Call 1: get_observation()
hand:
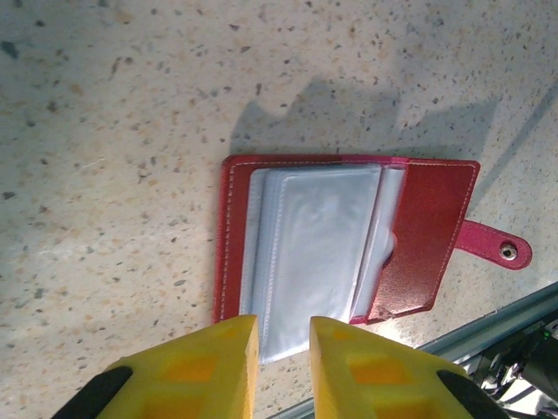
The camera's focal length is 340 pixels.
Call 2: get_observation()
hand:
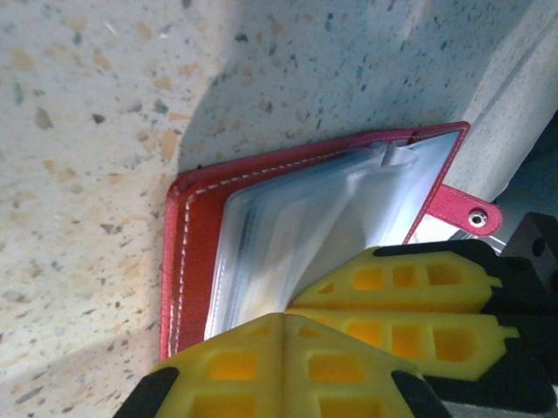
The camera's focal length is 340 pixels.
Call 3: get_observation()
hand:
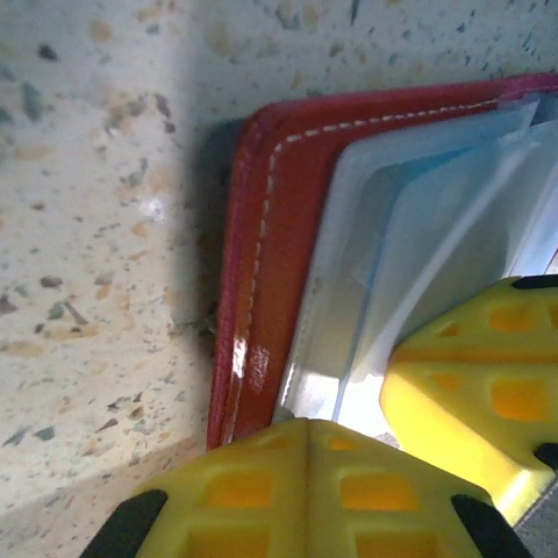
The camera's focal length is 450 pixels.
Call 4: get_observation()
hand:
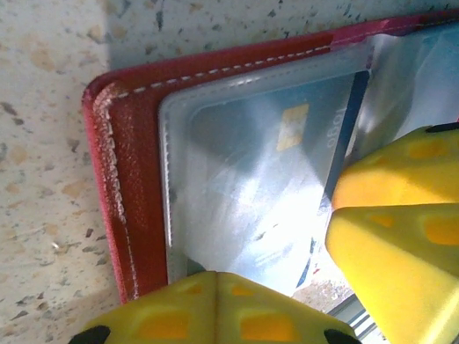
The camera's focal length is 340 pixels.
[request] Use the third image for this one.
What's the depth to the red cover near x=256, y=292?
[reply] ~6.2 cm
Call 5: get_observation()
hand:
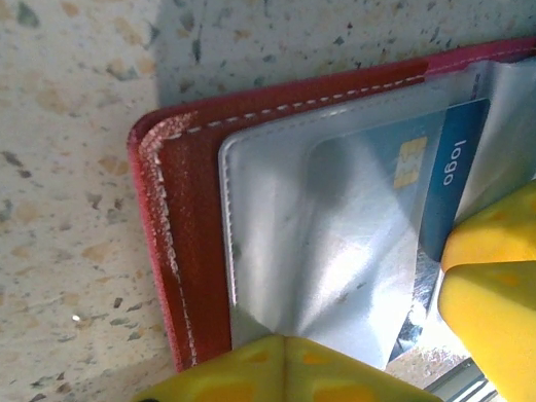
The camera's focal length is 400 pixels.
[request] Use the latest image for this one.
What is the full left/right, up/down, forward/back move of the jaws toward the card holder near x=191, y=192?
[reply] Left 1.5 cm, up 4.7 cm, back 1.0 cm
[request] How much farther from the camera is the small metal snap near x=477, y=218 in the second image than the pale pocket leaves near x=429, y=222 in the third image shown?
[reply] 12.2 cm
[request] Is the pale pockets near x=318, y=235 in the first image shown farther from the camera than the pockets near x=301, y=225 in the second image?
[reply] Yes
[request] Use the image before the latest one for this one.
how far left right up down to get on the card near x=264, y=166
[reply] Right 1.2 cm, up 3.3 cm
